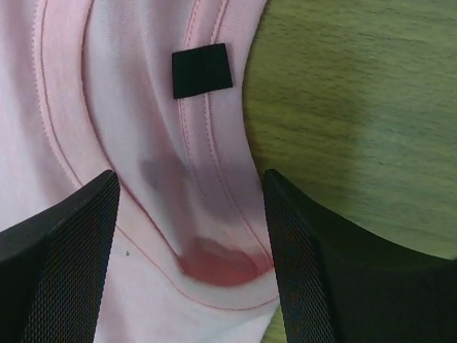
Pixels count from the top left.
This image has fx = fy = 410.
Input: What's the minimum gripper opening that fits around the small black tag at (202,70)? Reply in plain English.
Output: The span of the small black tag at (202,70) from edge to edge is 2.1 centimeters.
